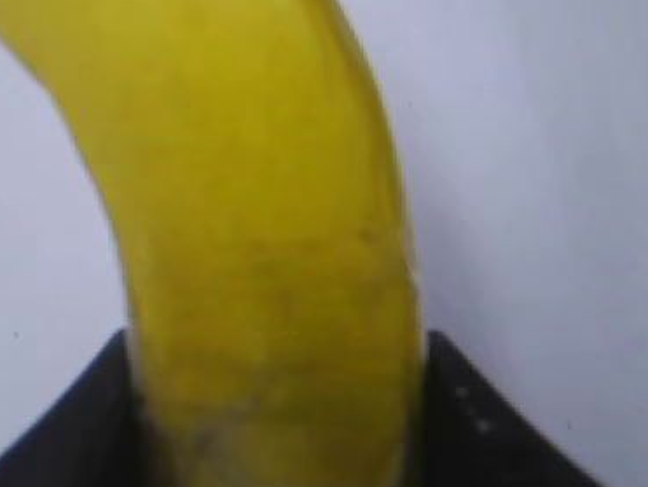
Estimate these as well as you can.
Query: Estimate how far from the lens the spot at column 477, row 67 is. I need it in cm.
Result: 25.4
Query: What distance is the spot at column 449, row 110 from the camera at? I need it in cm.
Result: 25.5
Query: The spot at column 512, row 318 and the spot at column 283, row 271: which is further from the camera?
Result: spot at column 512, row 318
Query: Need depth of the spot at column 89, row 348 from the camera. I need it in cm.
Result: 27.0
Query: Distance to the spot at column 575, row 423 exceeds distance to the spot at column 44, row 423 by how much? I need it in cm.
Result: 15.8
